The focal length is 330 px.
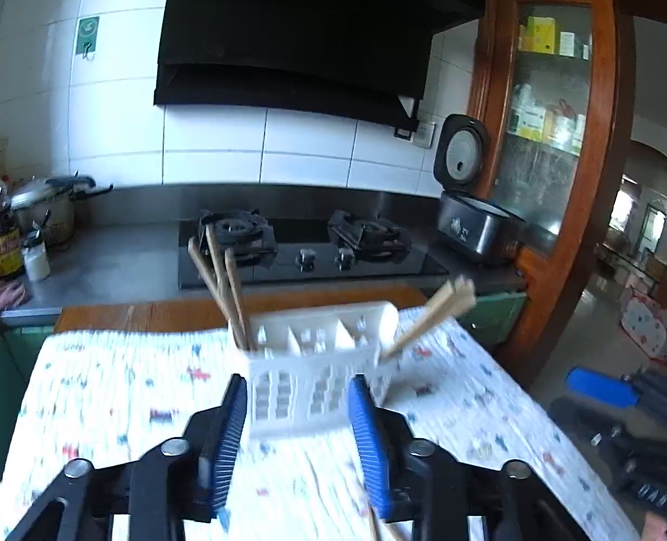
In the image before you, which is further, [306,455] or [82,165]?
[82,165]

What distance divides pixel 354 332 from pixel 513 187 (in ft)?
3.781

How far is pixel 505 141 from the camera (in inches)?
46.73

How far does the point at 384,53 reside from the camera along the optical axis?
0.942 m

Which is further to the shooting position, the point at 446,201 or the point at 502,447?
the point at 446,201

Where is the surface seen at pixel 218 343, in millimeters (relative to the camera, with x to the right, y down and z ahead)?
(-180, 113, 494)

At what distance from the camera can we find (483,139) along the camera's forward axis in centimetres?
116.4

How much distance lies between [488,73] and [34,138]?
1.702 metres

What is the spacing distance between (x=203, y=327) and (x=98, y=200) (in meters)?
0.701

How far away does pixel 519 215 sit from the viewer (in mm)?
1203

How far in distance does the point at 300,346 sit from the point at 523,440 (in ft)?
1.214

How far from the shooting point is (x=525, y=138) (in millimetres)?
1100

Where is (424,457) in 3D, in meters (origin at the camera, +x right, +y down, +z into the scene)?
(0.024, 0.045, 0.072)

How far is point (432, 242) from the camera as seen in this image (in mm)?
1187

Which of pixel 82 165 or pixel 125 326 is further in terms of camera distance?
pixel 82 165

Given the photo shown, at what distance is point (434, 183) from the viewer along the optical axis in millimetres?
1381

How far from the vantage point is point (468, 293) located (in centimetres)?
28.9

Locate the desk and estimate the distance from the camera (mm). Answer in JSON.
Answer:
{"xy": [104, 383], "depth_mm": 365}
